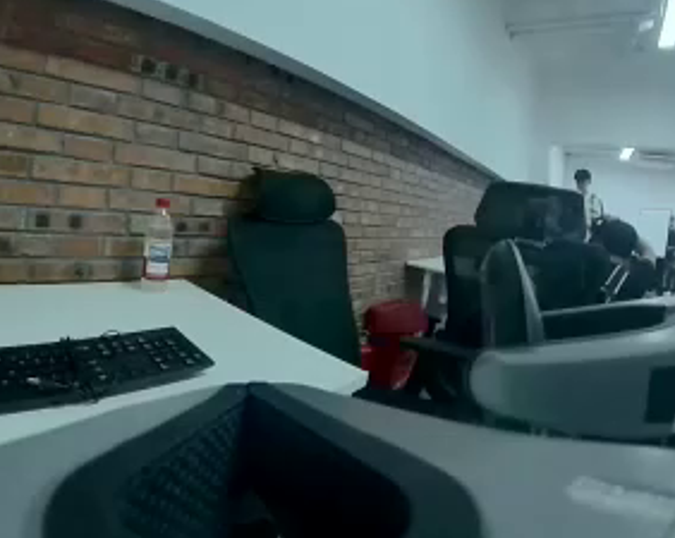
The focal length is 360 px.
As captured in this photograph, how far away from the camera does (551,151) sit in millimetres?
4939

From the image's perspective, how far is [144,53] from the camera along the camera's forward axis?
700 millimetres

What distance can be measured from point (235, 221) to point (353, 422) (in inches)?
34.68

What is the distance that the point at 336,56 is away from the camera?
1.071 meters

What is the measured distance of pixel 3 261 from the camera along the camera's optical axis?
55.9 centimetres

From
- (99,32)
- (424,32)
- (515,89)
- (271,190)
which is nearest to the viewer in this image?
(99,32)

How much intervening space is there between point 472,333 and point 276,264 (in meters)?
0.747

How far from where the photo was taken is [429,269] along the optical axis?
81.38 inches

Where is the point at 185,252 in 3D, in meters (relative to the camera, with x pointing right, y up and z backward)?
(-0.418, 0.040, -0.942)

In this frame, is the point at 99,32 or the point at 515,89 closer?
the point at 99,32

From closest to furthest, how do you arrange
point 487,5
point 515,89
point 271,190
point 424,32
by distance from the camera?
point 271,190, point 424,32, point 487,5, point 515,89

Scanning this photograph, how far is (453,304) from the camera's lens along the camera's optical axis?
1.310 m

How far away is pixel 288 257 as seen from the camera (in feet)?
3.430

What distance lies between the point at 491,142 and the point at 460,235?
6.046 feet

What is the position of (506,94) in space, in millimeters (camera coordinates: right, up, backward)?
(1520, 1435, -2918)

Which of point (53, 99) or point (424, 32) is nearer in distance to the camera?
point (53, 99)

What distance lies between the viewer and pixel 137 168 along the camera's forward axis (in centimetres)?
76.9

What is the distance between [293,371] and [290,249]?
0.533m

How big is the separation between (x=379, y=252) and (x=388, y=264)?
0.443ft

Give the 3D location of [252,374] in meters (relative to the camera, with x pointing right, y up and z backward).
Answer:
(-0.124, -0.164, -0.542)

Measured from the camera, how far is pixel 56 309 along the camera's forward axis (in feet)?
1.806

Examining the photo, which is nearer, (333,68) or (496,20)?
(333,68)

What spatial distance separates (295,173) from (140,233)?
52.6cm
